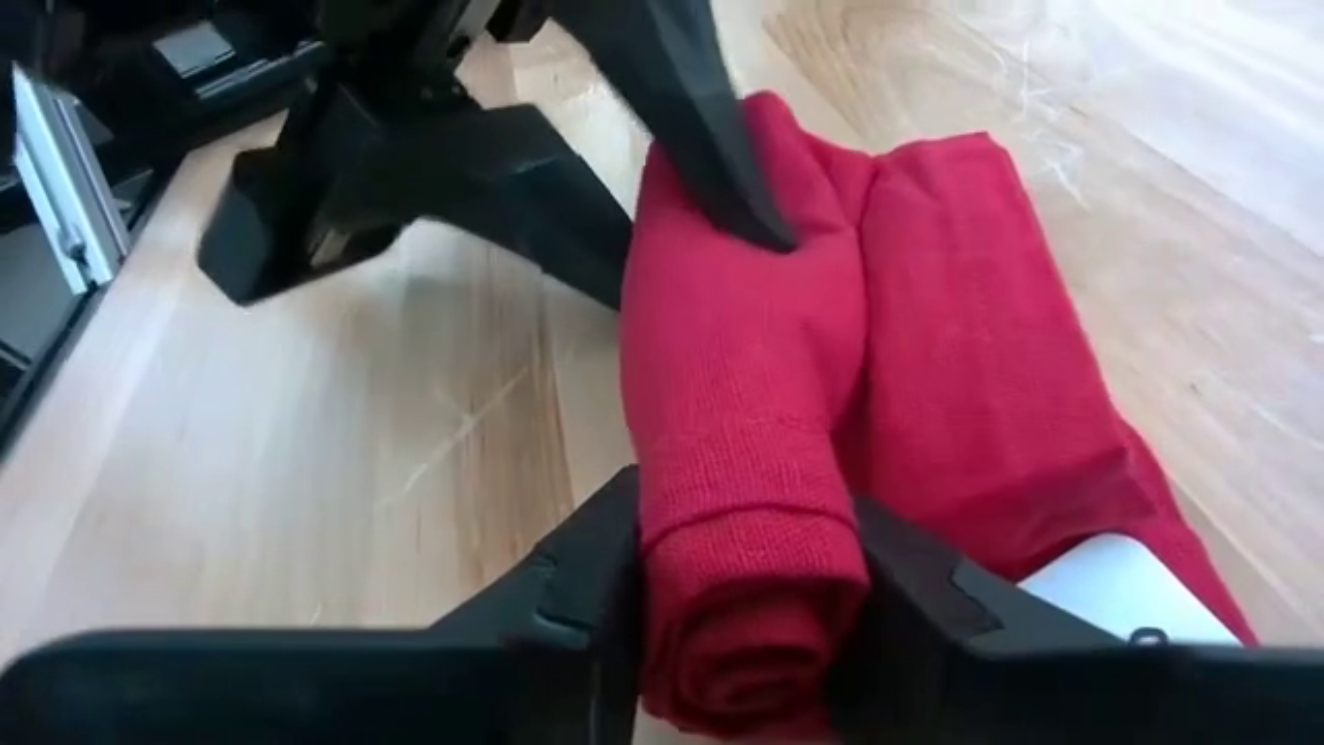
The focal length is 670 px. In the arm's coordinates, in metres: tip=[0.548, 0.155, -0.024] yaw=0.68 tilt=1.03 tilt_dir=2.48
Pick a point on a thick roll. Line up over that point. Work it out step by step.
Thick roll: pixel (747, 394)
Where the gripper would land: (729, 487)
Error right in the picture ~ 0.010 m
Error up in the picture ~ -0.002 m
Picture right, in the arm's axes = (cos(yaw), sin(yaw)) = (cos(0.68), sin(0.68)) = (0.778, 0.629)
Picture up, in the arm's axes = (-sin(yaw), cos(yaw)) = (-0.629, 0.778)
Move = error right * picture right + error up * picture up = 0.010 * (0.778, 0.629) + (-0.002) * (-0.629, 0.778) = (0.009, 0.005) m
Target = tip + move = (0.548, 0.155) + (0.009, 0.005) = (0.557, 0.160) m
Length of the move = sqrt(0.009**2 + 0.005**2) = 0.010 m
Lined up before moving (within 0.02 m)? 0.010 < 0.02, so yes
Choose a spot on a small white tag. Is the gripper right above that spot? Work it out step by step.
Small white tag: pixel (1128, 592)
Where the gripper would land: (729, 487)
Error right in the picture ~ 0.049 m
Error up in the picture ~ -0.023 m
Picture right, in the arm's axes = (cos(yaw), sin(yaw)) = (cos(0.68), sin(0.68)) = (0.778, 0.629)
Picture up, in the arm's axes = (-sin(yaw), cos(yaw)) = (-0.629, 0.778)
Move = error right * picture right + error up * picture up = 0.049 * (0.778, 0.629) + (-0.023) * (-0.629, 0.778) = (0.053, 0.013) m
Target = tip + move = (0.548, 0.155) + (0.053, 0.013) = (0.601, 0.168) m
Length of the move = sqrt(0.053**2 + 0.013**2) = 0.055 m
Lined up (within 0.02 m)? 0.055 >= 0.02, so no
